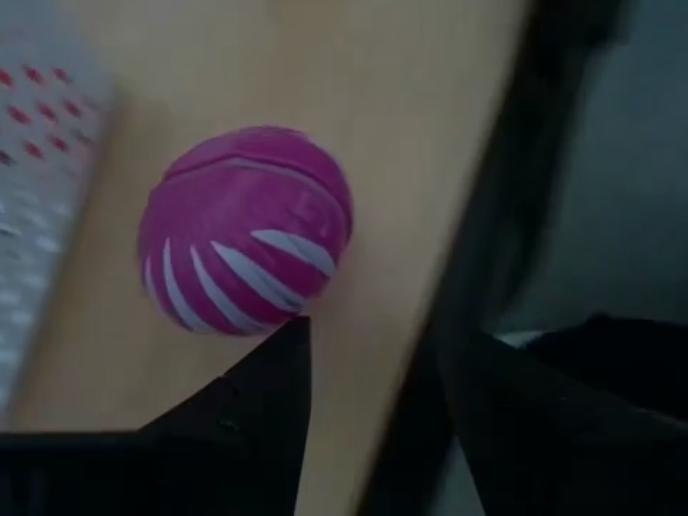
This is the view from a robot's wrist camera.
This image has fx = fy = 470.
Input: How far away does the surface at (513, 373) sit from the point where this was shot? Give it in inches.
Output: 3 inches.
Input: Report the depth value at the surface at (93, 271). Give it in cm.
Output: 14 centimeters.
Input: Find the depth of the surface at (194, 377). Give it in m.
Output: 0.14 meters.
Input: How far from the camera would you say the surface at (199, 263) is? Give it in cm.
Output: 10 centimeters.
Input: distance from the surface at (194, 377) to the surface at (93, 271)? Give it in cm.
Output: 5 centimeters.
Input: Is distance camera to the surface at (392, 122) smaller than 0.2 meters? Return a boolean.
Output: True
